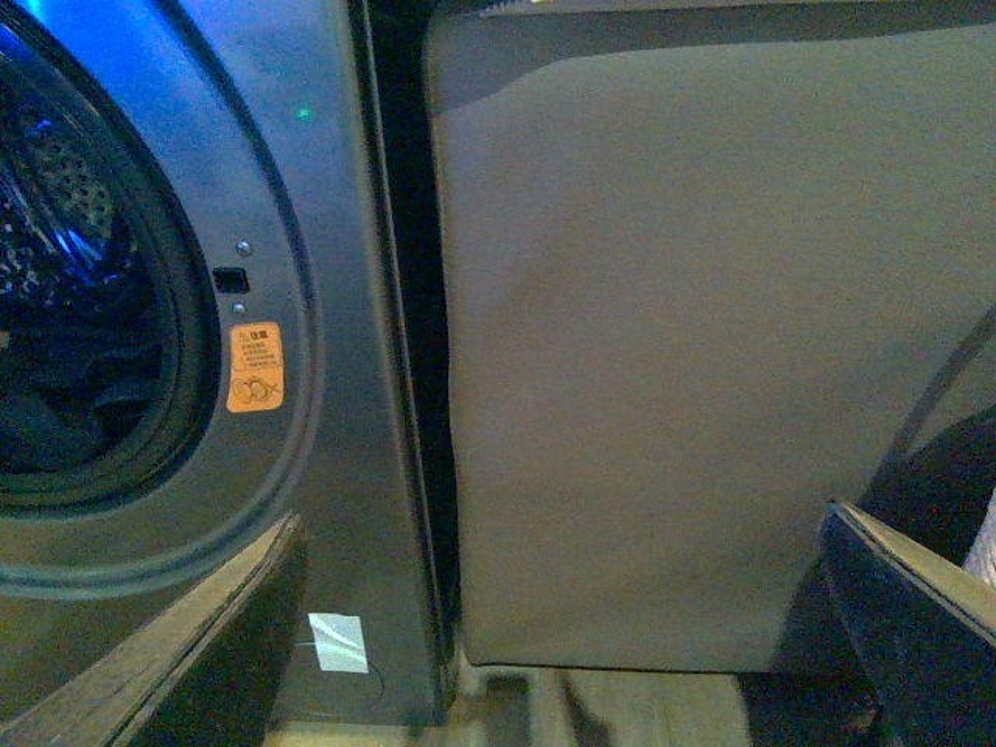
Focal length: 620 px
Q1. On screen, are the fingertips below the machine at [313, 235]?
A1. Yep.

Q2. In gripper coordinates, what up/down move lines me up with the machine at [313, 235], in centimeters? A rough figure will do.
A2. The gripper should go 2cm down.

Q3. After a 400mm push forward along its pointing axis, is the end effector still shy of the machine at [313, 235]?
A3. Nope.

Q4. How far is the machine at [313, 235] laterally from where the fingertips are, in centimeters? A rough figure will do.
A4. Approximately 10cm to the left.

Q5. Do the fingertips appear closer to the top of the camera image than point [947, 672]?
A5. Yep.

